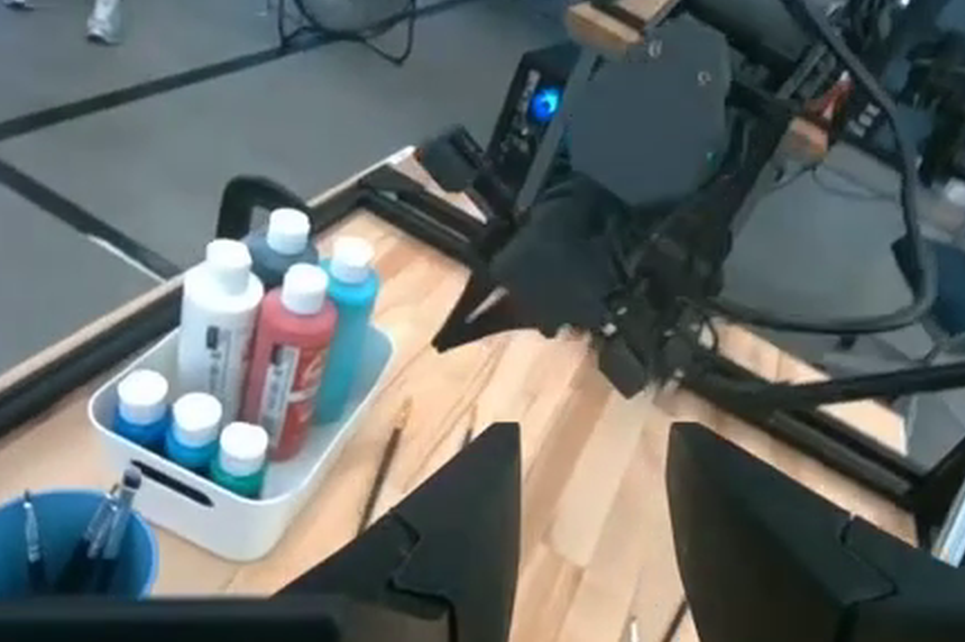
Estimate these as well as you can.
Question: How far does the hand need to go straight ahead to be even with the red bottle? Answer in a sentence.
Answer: Projected onto the approach axis, the distance from the fingertips to the red bottle comes to 356 mm.

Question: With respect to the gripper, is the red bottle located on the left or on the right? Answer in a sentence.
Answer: Compared with the jaws, the red bottle is off to the left.

